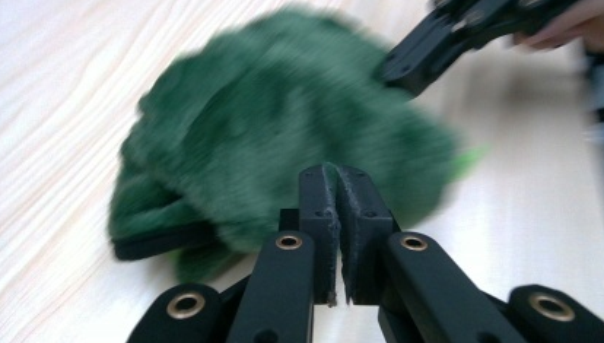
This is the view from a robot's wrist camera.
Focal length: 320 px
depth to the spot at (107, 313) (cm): 14
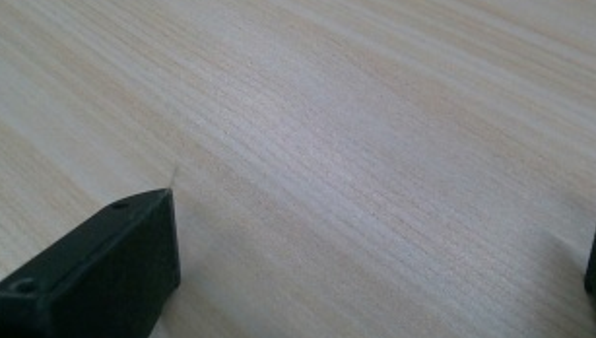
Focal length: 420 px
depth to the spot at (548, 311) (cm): 9
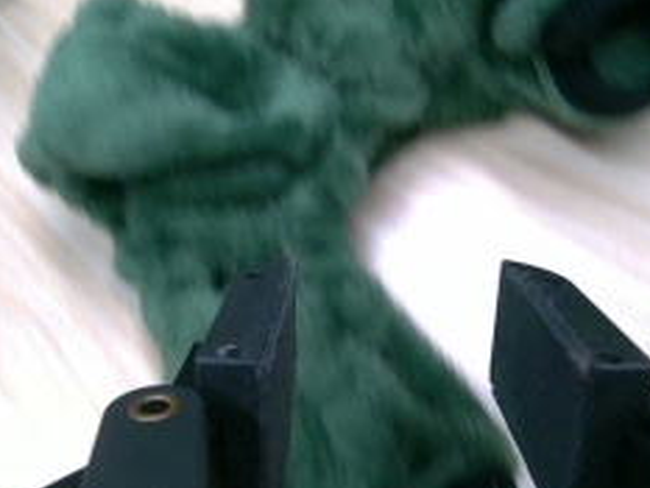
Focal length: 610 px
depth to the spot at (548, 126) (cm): 19
